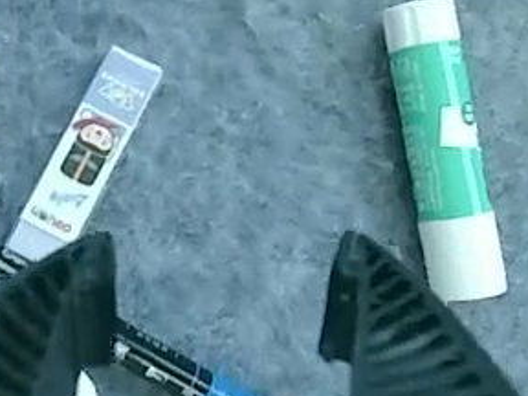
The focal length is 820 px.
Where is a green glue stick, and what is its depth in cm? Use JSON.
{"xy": [439, 149], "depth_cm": 22.1}
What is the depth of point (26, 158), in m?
0.230
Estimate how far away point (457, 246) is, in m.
0.218
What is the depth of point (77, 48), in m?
0.235
